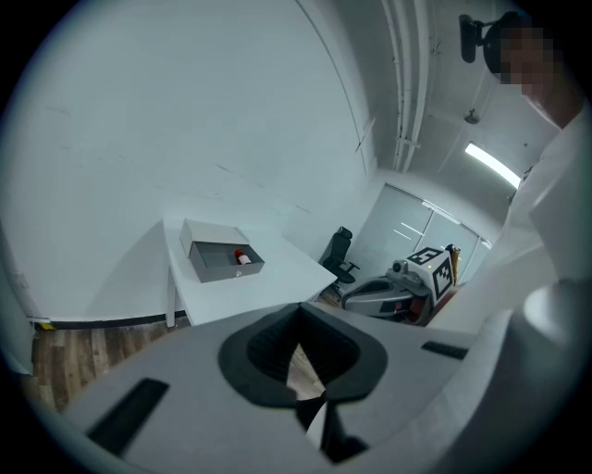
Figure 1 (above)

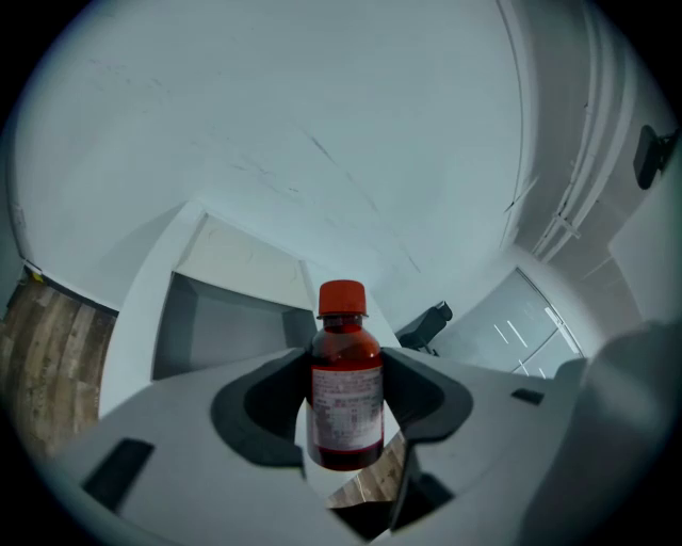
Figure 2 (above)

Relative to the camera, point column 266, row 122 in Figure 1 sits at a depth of 56cm.
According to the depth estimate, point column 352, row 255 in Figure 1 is 275cm from the camera.
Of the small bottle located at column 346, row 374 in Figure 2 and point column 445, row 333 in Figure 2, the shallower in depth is the small bottle located at column 346, row 374 in Figure 2.
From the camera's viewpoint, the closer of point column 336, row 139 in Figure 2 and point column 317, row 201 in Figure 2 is point column 336, row 139 in Figure 2.
